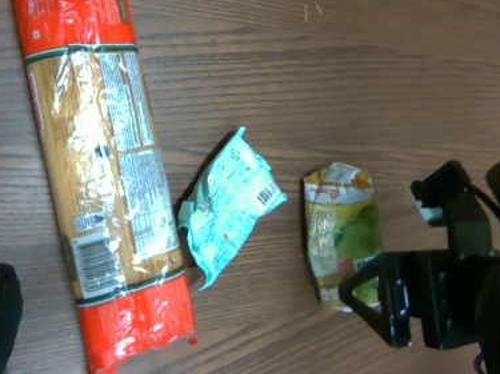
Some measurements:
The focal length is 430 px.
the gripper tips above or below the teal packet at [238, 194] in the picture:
below
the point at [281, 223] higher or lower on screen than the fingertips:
higher
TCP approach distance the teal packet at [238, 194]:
24 centimeters
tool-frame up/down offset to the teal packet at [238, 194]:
down: 14 centimeters
